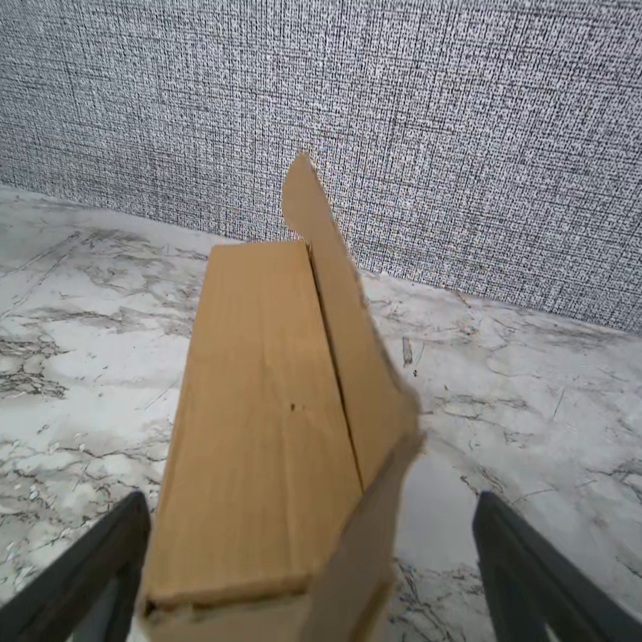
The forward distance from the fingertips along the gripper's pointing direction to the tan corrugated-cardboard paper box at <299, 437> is 1.2 centimeters.
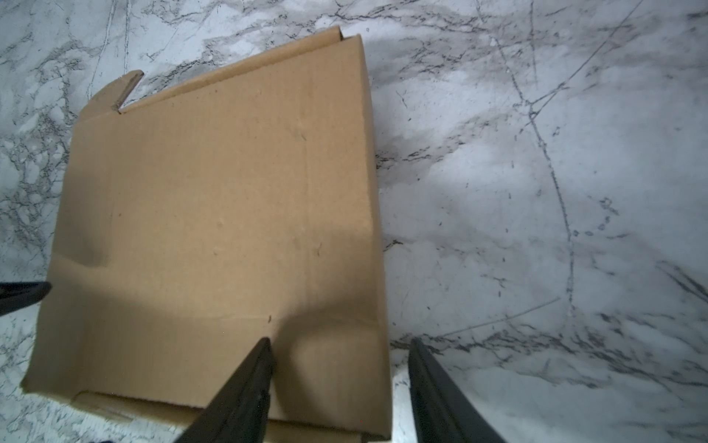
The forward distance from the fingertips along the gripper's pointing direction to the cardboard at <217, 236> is 3.8 centimeters.
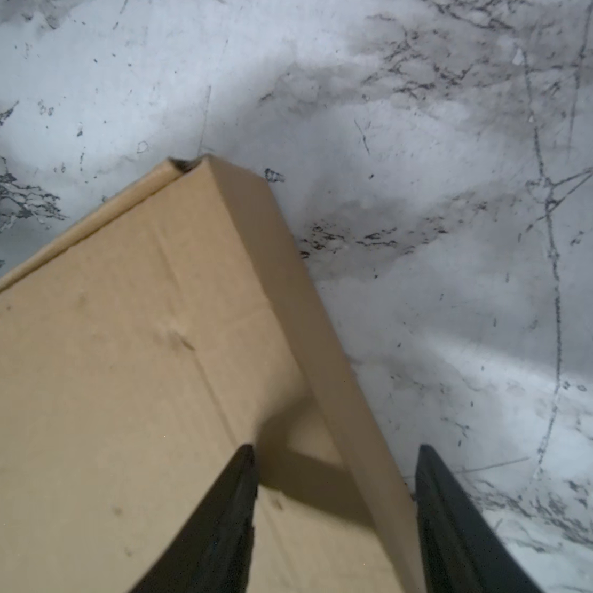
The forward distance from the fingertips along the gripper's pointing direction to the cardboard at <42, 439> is 1.8 centimeters.
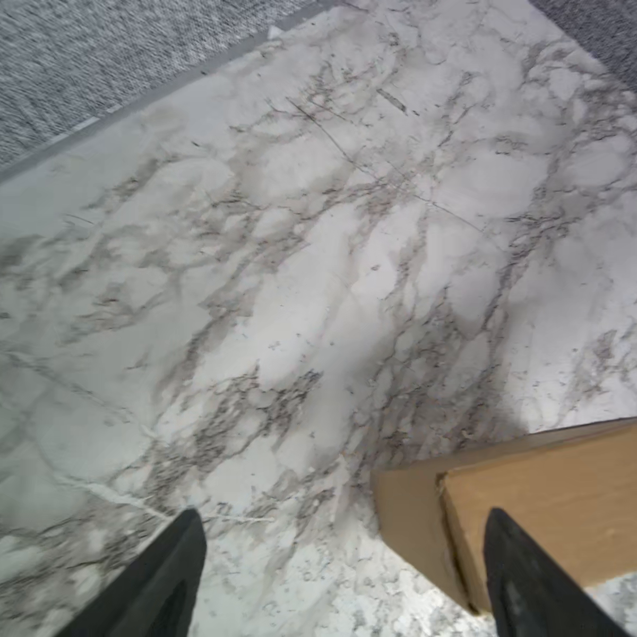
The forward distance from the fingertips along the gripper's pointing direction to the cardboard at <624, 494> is 4.4 centimeters.
